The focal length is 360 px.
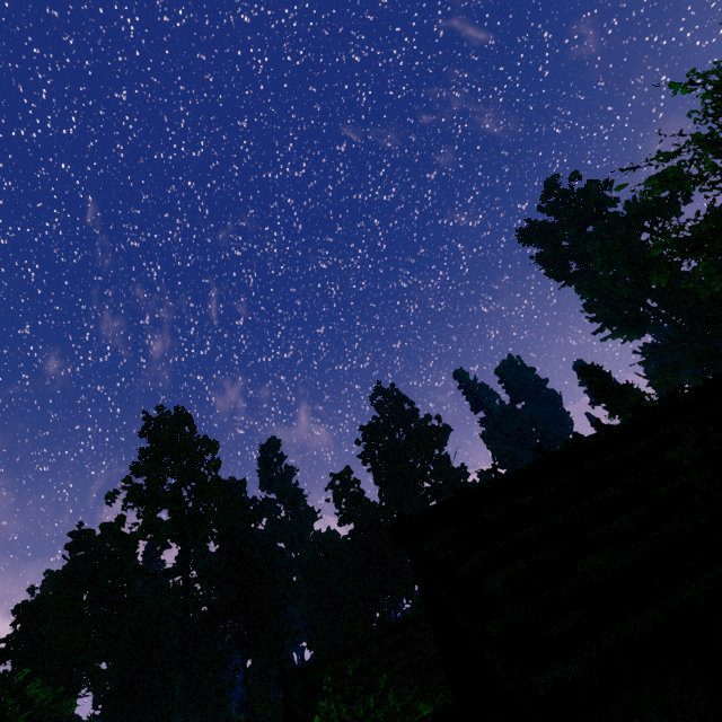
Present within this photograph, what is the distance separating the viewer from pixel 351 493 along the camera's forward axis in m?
68.6

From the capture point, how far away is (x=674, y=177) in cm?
5725

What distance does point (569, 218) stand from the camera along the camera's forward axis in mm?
71562

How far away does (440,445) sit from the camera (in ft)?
247

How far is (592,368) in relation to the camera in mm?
45531

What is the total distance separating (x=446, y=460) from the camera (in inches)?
3142

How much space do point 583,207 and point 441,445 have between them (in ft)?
183

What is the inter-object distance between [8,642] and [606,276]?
101 meters

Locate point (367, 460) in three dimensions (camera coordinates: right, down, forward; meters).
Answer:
(1.21, 19.39, 70.12)

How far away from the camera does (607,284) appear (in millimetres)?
67188

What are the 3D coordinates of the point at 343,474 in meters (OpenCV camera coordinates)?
(-3.45, 22.40, 71.31)

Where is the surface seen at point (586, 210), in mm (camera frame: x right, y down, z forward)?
(43991, -29438, 70562)

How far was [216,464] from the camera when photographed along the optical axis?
59312 mm

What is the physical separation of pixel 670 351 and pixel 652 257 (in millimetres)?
19824

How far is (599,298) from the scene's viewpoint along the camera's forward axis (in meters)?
76.3
